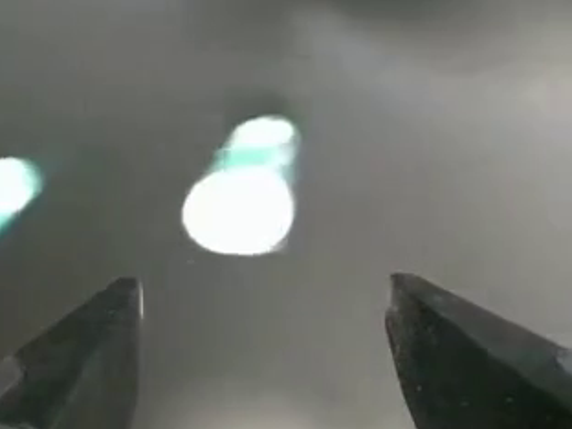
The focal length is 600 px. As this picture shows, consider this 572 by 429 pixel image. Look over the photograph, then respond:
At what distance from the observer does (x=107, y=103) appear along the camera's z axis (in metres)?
0.243

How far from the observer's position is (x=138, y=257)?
0.278 m

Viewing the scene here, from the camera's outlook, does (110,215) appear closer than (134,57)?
No

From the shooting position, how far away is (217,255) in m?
0.270

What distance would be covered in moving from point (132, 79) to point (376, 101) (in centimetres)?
9.6

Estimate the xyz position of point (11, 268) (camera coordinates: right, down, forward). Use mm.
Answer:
(-142, 28, 295)

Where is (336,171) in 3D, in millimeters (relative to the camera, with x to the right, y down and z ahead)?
(19, -17, 241)

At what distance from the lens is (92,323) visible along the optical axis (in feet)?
0.269

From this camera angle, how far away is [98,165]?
25.8 centimetres

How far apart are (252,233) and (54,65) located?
0.128 m

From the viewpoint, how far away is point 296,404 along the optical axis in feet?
1.004

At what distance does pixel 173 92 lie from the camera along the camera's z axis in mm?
236

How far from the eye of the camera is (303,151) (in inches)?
9.41

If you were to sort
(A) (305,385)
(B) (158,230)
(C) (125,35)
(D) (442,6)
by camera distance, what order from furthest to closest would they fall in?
(A) (305,385), (B) (158,230), (C) (125,35), (D) (442,6)

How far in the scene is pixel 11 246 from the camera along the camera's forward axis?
0.288 m

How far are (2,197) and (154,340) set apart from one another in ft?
0.373

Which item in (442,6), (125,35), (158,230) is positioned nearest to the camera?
(442,6)

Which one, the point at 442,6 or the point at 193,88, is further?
the point at 193,88

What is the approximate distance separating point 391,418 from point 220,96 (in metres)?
0.177

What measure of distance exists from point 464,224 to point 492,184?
2.0 cm

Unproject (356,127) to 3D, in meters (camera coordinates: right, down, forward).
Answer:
(0.026, -0.033, 0.231)

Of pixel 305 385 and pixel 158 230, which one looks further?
pixel 305 385

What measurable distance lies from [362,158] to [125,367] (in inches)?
6.41
